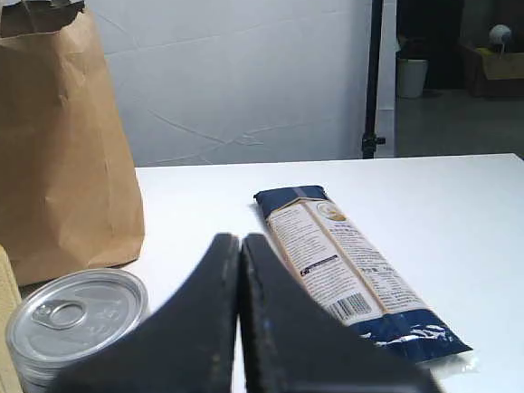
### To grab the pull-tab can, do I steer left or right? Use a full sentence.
To line up with the pull-tab can, the gripper must shift left.

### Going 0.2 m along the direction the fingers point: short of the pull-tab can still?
No

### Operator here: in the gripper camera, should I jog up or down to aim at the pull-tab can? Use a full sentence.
In the camera picture, the jaws need to travel toward the pull-tab can by going down.

